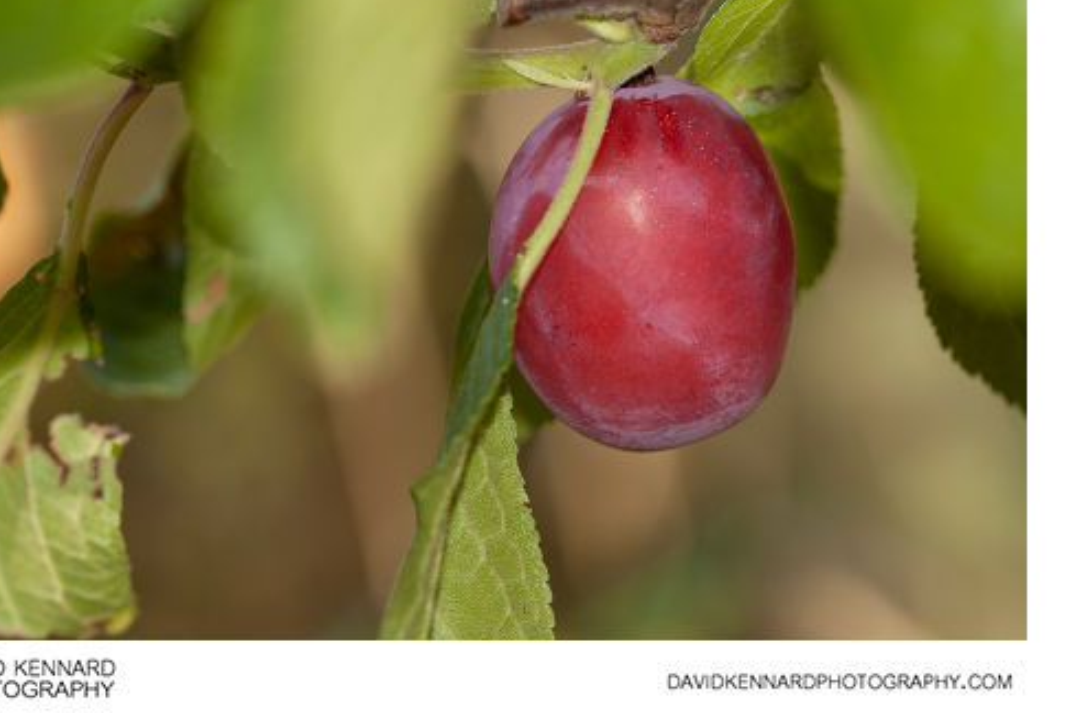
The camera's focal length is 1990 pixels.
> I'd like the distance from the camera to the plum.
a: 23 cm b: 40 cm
a
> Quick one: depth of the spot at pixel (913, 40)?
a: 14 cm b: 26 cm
a
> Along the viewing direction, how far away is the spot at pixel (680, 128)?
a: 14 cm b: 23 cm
b
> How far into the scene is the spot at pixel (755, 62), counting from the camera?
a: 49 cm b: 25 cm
b
